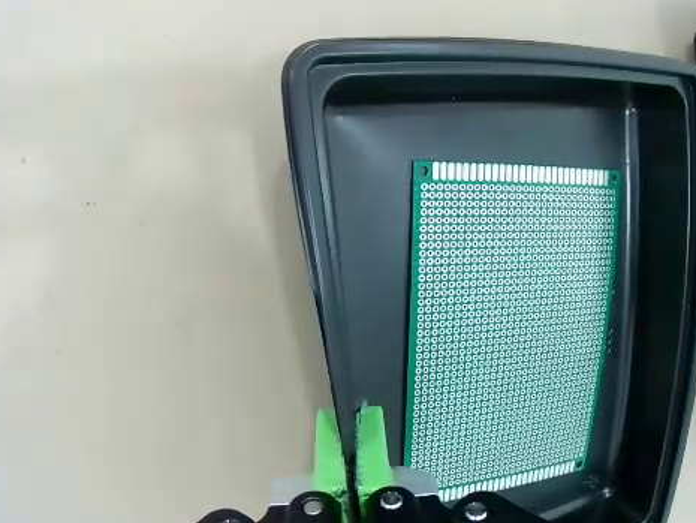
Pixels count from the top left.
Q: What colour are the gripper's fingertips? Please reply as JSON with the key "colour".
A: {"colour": "green"}
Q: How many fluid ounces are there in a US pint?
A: 16 US fluid ounces
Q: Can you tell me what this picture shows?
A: A gripper with bright green fingertips holds the edge of a black tray that has a green perforated circuit board inside, on a pale surface.
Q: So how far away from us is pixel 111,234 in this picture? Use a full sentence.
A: Pixel 111,234 lies at roughly 13.9 cm from the camera.
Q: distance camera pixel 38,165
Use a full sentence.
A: The depth of pixel 38,165 is 13.0 cm.
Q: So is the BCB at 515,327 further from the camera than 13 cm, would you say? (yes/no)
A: yes
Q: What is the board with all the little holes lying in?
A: The board is lying in a black tray.
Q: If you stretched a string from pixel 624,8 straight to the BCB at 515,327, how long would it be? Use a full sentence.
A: The actual distance between pixel 624,8 and the BCB at 515,327 is close to 12.5 cm.
